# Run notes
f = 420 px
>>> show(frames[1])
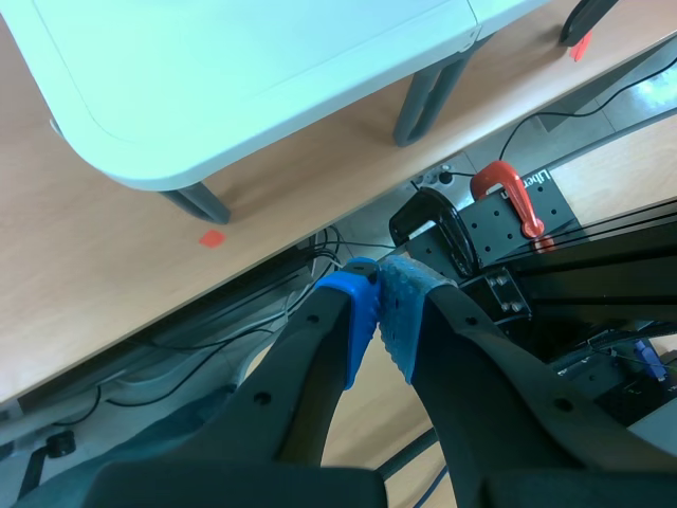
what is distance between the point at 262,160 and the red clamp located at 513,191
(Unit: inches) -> 11.3
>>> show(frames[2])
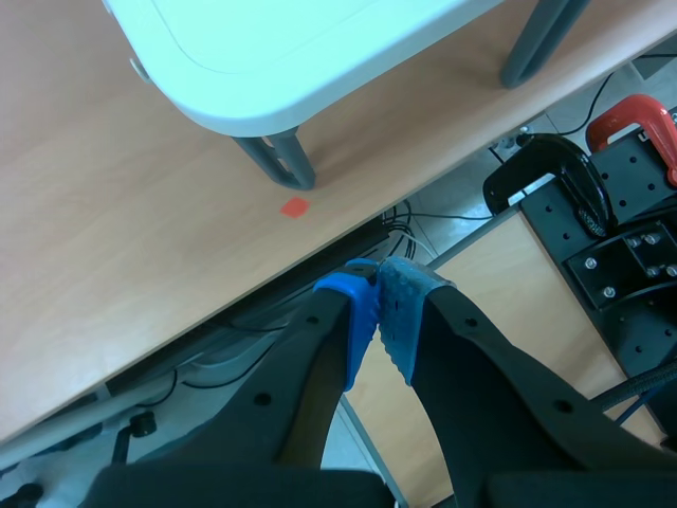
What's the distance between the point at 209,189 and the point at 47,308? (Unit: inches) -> 8.7
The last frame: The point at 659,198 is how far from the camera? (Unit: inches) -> 14.9
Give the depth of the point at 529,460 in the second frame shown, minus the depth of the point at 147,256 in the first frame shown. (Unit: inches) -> -16.1
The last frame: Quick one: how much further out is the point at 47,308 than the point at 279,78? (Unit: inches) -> 9.5
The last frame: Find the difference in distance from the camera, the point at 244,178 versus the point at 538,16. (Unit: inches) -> 5.3
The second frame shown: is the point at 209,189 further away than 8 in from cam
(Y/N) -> Y
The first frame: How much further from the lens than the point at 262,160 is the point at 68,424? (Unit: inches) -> 24.8
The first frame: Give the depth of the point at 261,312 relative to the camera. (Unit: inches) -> 44.4
